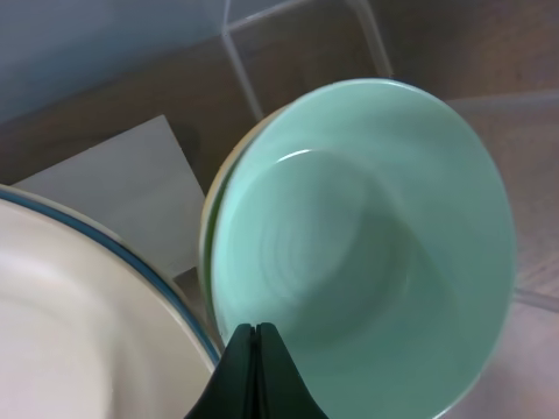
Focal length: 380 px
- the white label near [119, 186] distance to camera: 16.8 centimetres
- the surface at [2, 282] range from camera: 13.5 centimetres
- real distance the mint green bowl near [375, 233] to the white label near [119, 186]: 11.5 centimetres
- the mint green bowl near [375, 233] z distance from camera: 16.3 centimetres
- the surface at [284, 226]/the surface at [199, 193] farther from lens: the surface at [199, 193]
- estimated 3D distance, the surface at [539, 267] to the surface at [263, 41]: 22.7 centimetres
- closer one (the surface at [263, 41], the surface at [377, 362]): the surface at [377, 362]
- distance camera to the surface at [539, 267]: 25.5 centimetres
